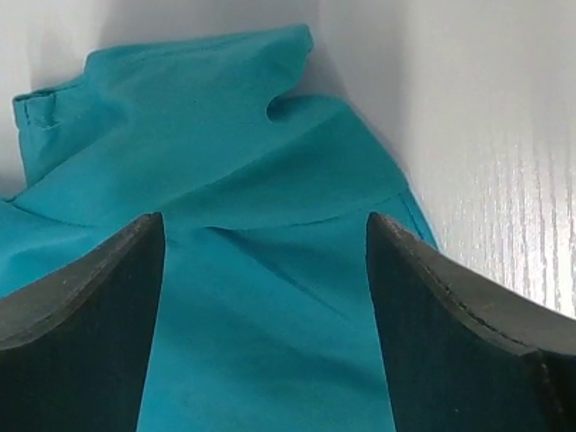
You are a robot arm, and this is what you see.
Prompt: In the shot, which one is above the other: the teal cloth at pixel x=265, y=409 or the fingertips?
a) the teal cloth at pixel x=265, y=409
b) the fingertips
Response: b

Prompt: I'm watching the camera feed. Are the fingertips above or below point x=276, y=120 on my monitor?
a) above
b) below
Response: b

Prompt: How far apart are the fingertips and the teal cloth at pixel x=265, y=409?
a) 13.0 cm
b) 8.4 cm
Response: a

